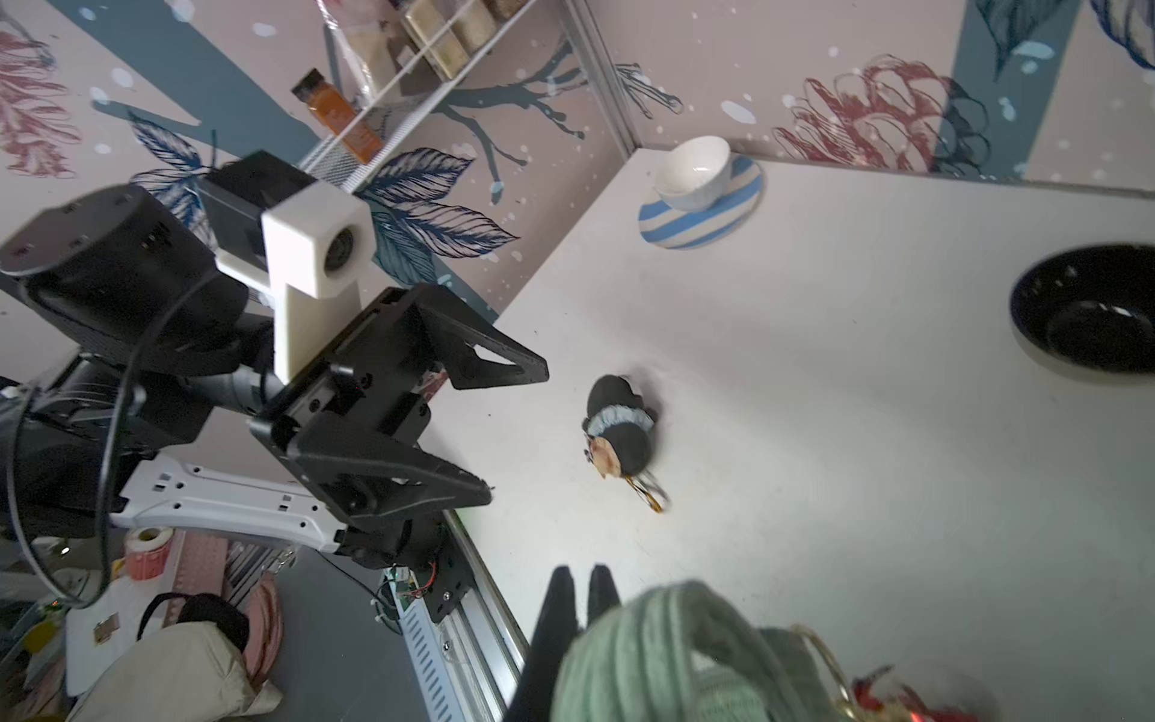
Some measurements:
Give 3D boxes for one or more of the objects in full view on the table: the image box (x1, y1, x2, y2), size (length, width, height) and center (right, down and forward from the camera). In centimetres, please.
- small black doll: [582, 375, 662, 512], [12.6, 6.9, 6.7], [5.5, 8.9, 48.7] cm

